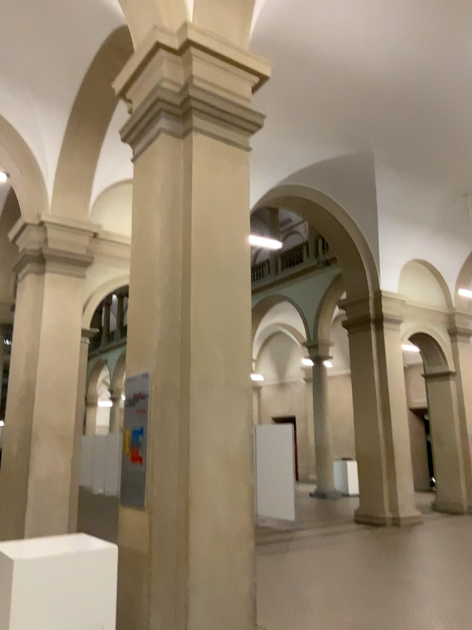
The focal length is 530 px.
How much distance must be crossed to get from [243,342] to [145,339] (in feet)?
2.38

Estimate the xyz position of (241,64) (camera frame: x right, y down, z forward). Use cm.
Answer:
(3, -205, 434)

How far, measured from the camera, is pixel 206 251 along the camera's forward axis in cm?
391

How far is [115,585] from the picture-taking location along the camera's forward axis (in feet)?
11.3

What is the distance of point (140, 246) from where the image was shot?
13.6 ft

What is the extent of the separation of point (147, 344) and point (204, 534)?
1356 millimetres

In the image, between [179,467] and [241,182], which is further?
[241,182]

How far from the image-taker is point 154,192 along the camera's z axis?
4148mm

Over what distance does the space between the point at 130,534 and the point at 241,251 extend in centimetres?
217

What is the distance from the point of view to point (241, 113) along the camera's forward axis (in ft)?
14.0

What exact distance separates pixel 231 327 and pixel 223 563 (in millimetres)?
1591

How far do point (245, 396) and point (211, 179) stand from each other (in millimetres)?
1671

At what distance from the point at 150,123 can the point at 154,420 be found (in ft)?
7.79

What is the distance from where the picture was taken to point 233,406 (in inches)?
146

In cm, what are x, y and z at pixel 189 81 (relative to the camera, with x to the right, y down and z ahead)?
(-38, -186, 422)

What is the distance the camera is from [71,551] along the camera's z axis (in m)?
3.00

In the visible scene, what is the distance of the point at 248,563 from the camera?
3553 mm

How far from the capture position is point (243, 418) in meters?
3.74

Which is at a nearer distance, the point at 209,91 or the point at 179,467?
the point at 179,467

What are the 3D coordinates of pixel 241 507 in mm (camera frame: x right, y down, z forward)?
(27, 1322, 3590)
